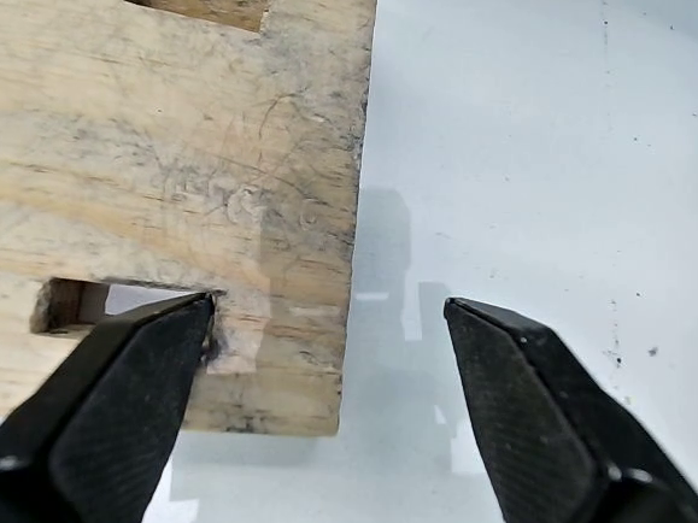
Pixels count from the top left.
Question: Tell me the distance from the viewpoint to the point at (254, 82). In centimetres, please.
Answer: 11.0 centimetres.

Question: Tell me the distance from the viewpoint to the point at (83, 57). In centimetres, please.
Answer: 10.1 centimetres.

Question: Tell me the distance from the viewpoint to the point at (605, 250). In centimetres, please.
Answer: 15.6 centimetres.

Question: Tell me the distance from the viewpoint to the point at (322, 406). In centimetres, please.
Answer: 9.4 centimetres.

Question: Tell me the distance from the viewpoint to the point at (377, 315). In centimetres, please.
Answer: 12.8 centimetres.

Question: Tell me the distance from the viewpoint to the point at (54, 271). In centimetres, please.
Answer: 8.8 centimetres.

